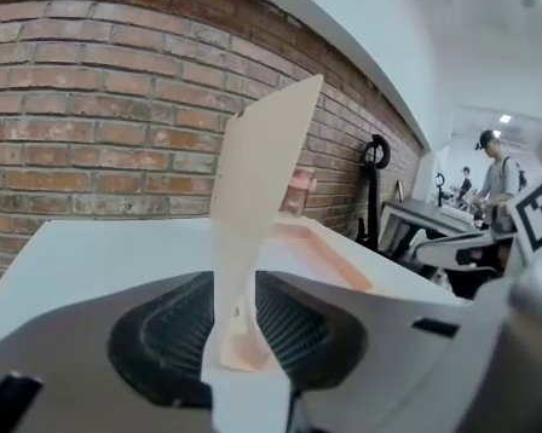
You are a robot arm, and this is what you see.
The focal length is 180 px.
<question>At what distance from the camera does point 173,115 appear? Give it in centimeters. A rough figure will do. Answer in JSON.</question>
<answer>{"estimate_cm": 34}</answer>
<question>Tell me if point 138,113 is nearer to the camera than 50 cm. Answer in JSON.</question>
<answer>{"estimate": true}</answer>
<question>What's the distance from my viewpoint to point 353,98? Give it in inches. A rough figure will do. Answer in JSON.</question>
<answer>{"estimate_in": 29}</answer>
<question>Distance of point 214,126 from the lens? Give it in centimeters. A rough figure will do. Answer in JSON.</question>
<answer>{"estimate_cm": 42}</answer>
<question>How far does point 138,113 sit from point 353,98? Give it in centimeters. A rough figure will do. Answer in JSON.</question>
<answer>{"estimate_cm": 91}</answer>
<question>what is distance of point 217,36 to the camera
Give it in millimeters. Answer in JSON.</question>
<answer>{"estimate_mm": 312}</answer>
